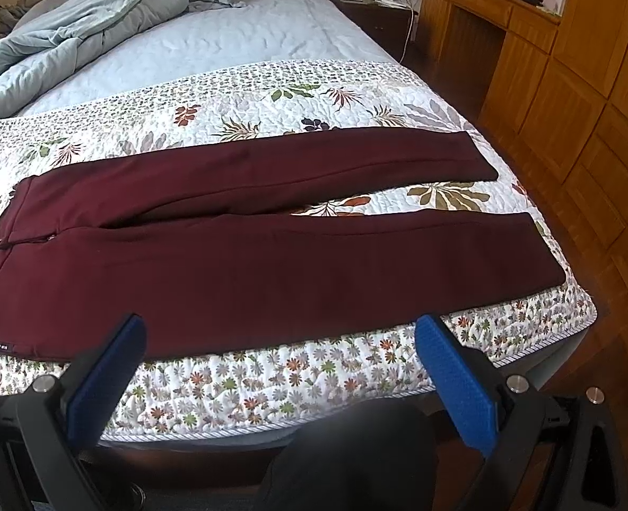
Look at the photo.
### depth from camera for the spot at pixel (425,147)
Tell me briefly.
50.9 cm or so.

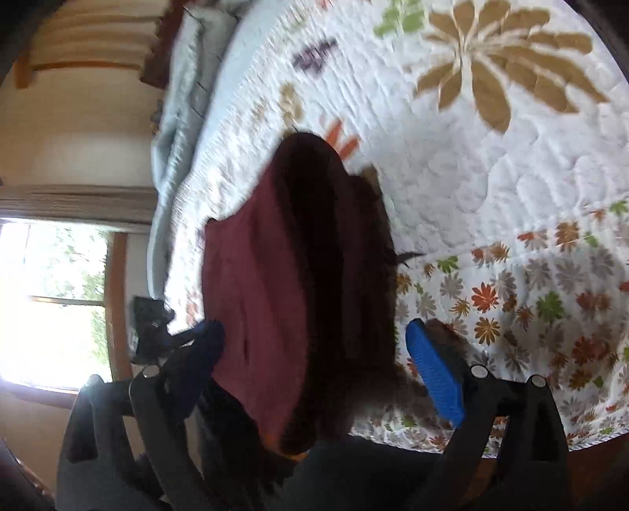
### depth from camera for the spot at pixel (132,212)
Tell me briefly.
143.5 cm or so.

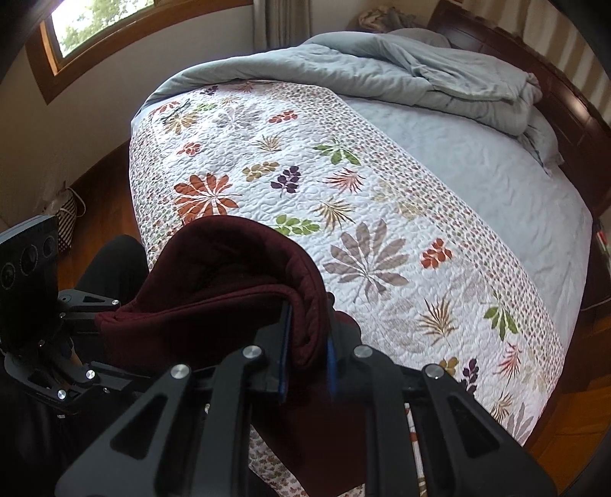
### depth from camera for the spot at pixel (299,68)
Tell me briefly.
68.2 cm or so.

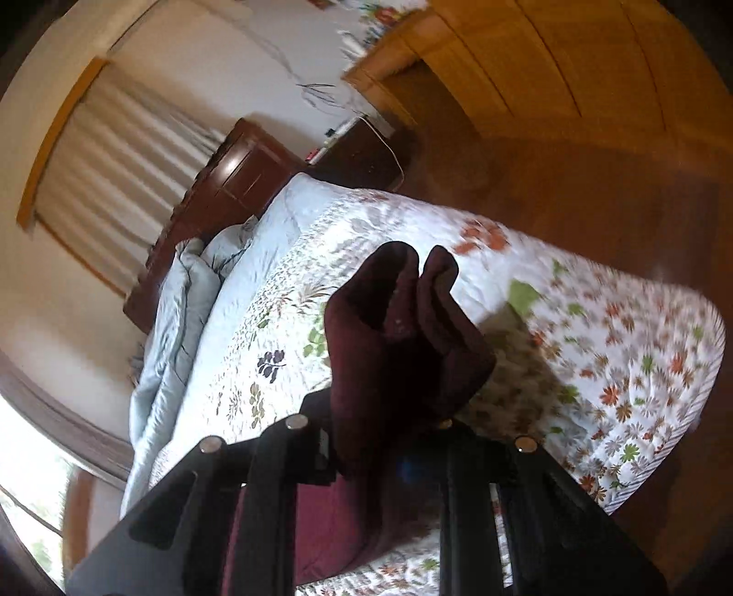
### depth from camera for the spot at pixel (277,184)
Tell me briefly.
169.8 cm or so.

